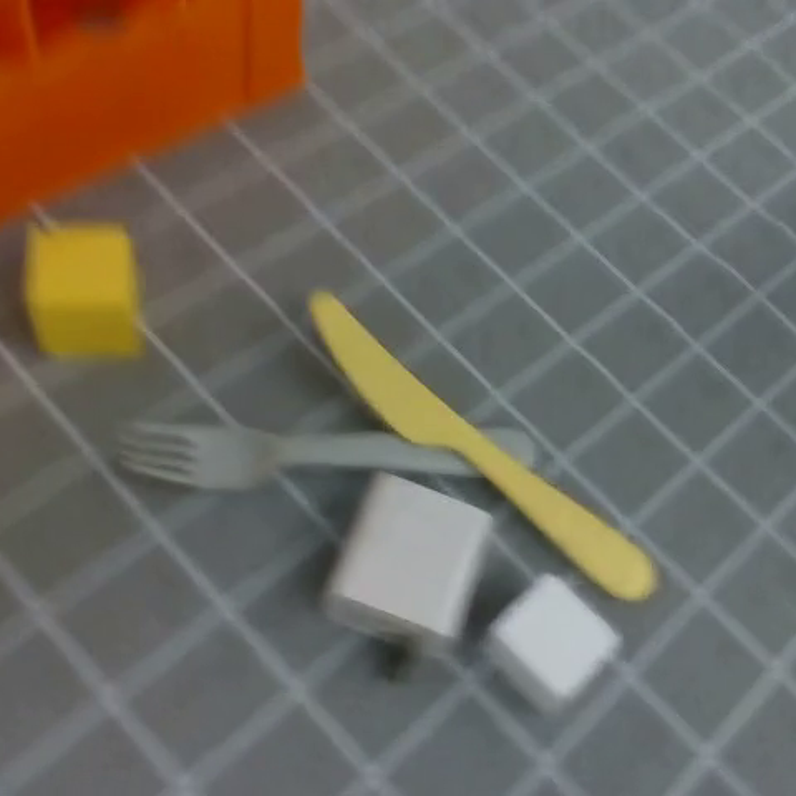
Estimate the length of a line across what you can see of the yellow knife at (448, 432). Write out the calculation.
Real size ≈ 17.9 cm
Edges: (315, 323), (646, 596)
Apparent size = sqrt((646 - 315)^2 + (596 - 323)^2) = 429 px
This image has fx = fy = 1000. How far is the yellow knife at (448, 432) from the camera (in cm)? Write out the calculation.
Distance from the camera = focal length * real size / apparent size = 1000 * 17.9 / 429 = 41.7 cm
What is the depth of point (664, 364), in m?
0.476
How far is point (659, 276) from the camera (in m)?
0.506
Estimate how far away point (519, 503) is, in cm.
40.9
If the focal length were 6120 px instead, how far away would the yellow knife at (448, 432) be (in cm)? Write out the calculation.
Distance from the camera = focal length * real size / apparent size = 6120 * 17.9 / 429 = 255.4 cm
